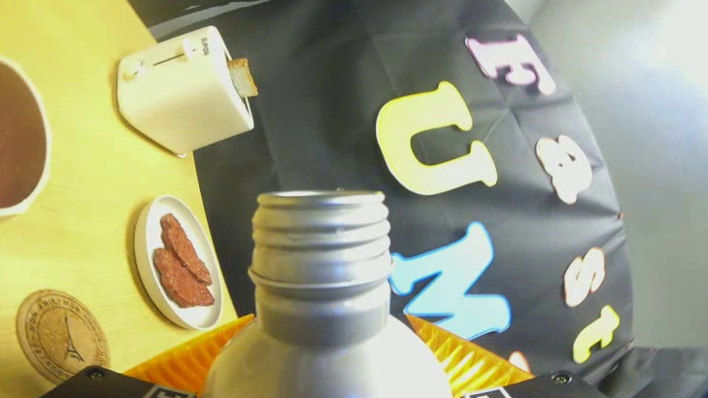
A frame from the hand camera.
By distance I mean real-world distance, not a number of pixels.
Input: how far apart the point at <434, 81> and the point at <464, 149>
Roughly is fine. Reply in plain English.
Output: The distance of the point at <434, 81> from the point at <464, 149> is about 23 cm.
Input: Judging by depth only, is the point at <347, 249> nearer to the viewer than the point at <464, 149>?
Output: yes
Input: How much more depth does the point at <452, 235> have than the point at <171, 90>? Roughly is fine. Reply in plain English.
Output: Depth-wise, the point at <452, 235> exceeds the point at <171, 90> by 35 cm.
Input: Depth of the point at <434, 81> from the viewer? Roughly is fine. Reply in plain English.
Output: In camera coordinates, the point at <434, 81> has a depth of 80 cm.
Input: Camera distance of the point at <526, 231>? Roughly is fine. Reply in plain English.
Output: The picture puts the point at <526, 231> at a depth of 76 cm.
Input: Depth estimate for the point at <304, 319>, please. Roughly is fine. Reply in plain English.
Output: The range from the camera to the point at <304, 319> is 7 cm.
